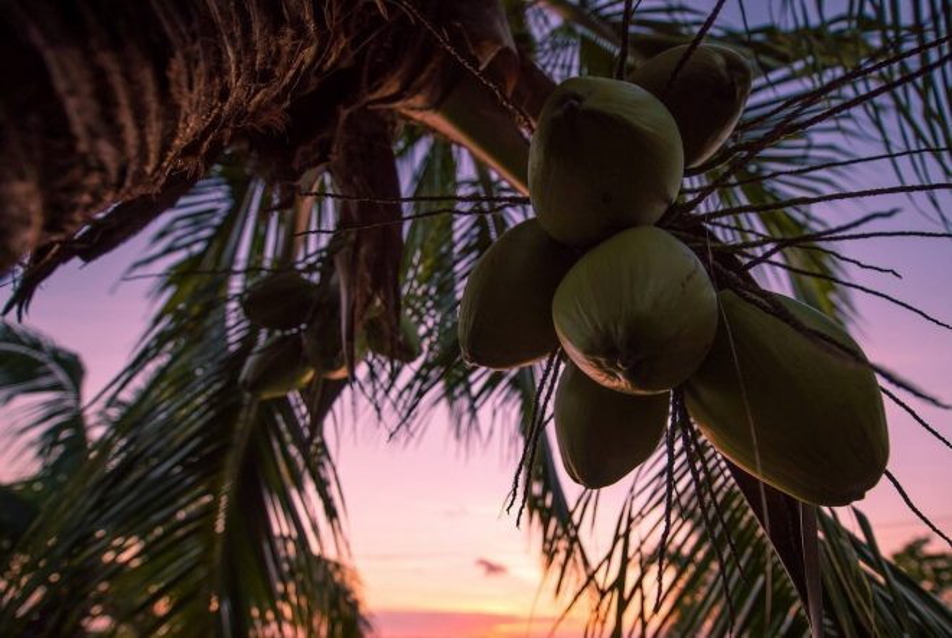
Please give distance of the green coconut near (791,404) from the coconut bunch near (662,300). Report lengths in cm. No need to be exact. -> Just about 17 centimetres.
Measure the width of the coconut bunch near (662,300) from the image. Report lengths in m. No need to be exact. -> Maybe 0.40 metres.
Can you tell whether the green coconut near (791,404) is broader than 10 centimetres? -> Yep
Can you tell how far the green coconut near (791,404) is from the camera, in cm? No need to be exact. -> The depth is 104 centimetres.
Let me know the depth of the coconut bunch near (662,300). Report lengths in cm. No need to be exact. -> Approximately 102 centimetres.
